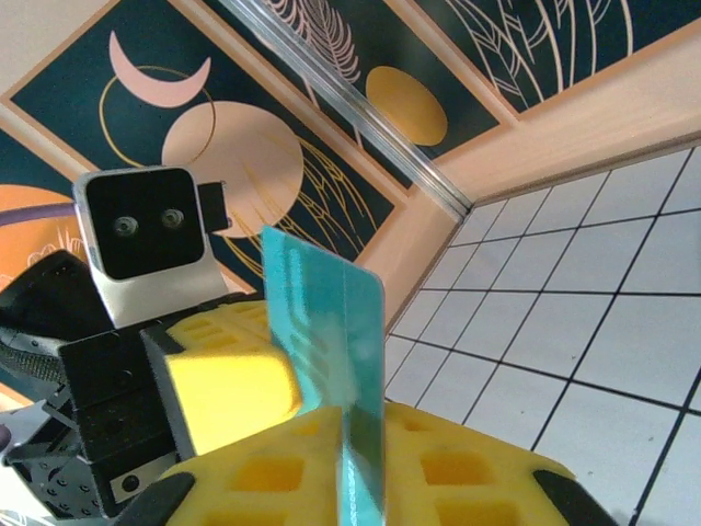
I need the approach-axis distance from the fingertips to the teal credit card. about 13 mm
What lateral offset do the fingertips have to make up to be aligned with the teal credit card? left: 8 mm
